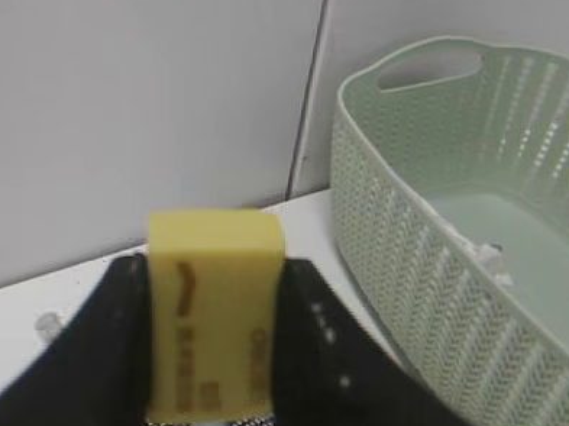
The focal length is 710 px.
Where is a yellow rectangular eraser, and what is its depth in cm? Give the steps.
Position in the image: (210, 312)
Edge pixels: (217, 210), (217, 422)
Apparent size = 422 - 210 = 212 px
True size ≈ 3.3 cm
Depth = focal length * true size / apparent size = 710 * 3.3 / 212 = 11.1 cm
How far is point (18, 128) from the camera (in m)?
0.299
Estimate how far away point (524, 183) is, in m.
0.403
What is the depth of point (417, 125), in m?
0.383
